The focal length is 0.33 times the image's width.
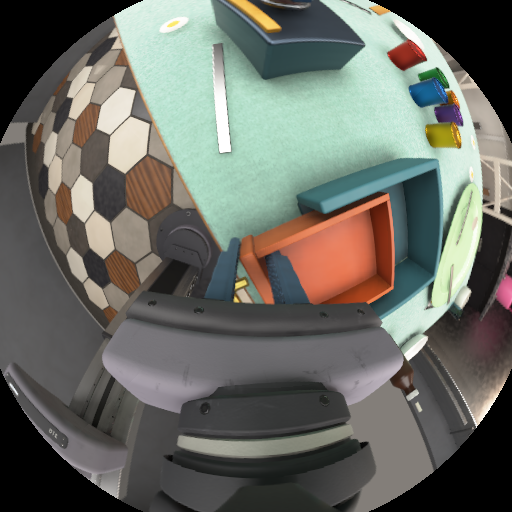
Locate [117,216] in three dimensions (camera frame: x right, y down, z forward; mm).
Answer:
(-999, -285, 904)

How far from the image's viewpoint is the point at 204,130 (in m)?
0.163

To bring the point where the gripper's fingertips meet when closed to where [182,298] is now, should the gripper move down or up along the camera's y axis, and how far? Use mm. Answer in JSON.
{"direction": "down", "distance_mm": 31}

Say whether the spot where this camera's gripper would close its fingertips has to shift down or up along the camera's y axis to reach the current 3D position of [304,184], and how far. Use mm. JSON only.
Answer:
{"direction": "up", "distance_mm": 82}

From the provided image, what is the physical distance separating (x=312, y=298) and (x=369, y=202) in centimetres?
16.3

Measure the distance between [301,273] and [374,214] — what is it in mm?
133

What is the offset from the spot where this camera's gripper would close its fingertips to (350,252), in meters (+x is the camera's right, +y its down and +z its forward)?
(0.140, 0.005, 0.009)

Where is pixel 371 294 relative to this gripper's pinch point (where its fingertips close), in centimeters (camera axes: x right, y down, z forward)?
(18.0, 6.9, 0.3)

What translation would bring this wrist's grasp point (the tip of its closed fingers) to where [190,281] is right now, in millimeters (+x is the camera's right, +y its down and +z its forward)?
(-321, 136, 578)

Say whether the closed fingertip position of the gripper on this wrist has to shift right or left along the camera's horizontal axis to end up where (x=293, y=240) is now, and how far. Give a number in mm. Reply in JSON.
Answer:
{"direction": "right", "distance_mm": 41}

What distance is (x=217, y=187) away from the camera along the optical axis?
0.641ft

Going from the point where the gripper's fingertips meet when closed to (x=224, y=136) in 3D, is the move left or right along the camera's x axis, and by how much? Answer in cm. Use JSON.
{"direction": "left", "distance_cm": 3.4}

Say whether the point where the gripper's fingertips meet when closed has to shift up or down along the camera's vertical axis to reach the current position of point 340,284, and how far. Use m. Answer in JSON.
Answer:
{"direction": "down", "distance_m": 0.055}

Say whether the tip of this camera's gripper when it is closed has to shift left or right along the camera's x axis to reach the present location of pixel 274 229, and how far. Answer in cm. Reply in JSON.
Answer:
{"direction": "right", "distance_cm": 2.6}

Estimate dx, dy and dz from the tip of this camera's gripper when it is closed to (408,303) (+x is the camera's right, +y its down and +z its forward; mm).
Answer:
(421, 140, 106)

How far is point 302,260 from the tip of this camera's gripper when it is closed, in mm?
69

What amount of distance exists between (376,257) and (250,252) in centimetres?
20.6

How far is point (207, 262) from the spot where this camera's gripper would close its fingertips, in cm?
82.2

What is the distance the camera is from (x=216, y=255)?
101.9 centimetres

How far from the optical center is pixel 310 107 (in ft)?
0.497
